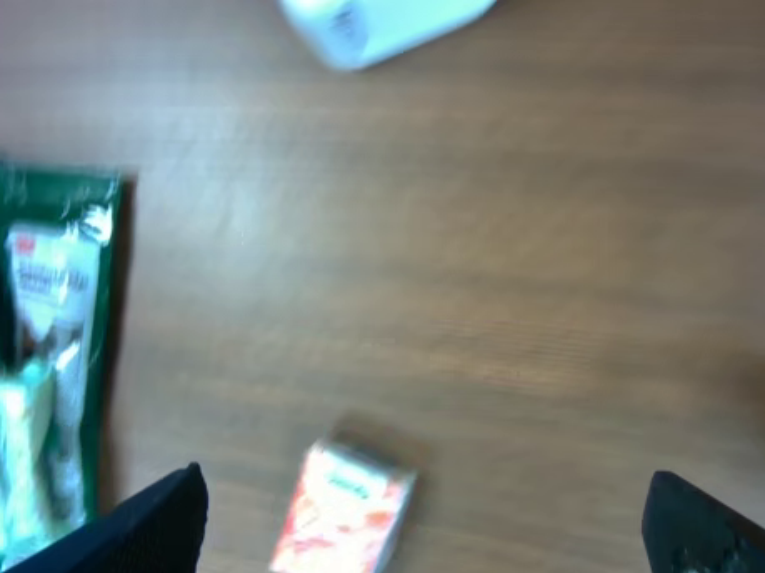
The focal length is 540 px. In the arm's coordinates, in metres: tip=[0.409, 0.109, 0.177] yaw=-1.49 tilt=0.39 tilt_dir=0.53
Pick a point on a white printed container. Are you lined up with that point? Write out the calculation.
White printed container: at (357, 32)
Going straight down, the gripper lands at: (489, 338)
Offset right in the picture ≈ -0.062 m
Offset up in the picture ≈ 0.146 m
Picture right, in the arm's axes = (cos(yaw), sin(yaw)) = (cos(-1.49), sin(-1.49)) = (0.081, -0.997)
Picture up, in the arm's axes = (-sin(yaw), cos(yaw)) = (0.997, 0.081)
Move = offset right * picture right + offset up * picture up = -0.062 * (0.081, -0.997) + 0.146 * (0.997, 0.081) = (0.141, 0.074) m
New position = tip + move = (0.409, 0.109) + (0.141, 0.074) = (0.550, 0.183) m
Length of the move = sqrt(0.141^2 + 0.074^2) = 0.159 m
Lined up (within 0.02 m)? 0.159 >= 0.02, so no
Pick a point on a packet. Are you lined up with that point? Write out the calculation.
Packet: at (5, 483)
Going straight down, the gripper lands at: (489, 338)
Offset right in the picture ≈ -0.268 m
Offset up in the picture ≈ -0.089 m
Picture right, in the arm's axes = (cos(yaw), sin(yaw)) = (cos(-1.49), sin(-1.49)) = (0.081, -0.997)
Picture up, in the arm's axes = (-sin(yaw), cos(yaw)) = (0.997, 0.081)
Move = offset right * picture right + offset up * picture up = -0.268 * (0.081, -0.997) + (-0.089) * (0.997, 0.081) = (-0.110, 0.260) m
New position = tip + move = (0.409, 0.109) + (-0.110, 0.260) = (0.299, 0.369) m
Length of the move = sqrt((-0.110)^2 + 0.260^2) = 0.282 m
Lined up (within 0.02 m)? 0.282 >= 0.02, so no
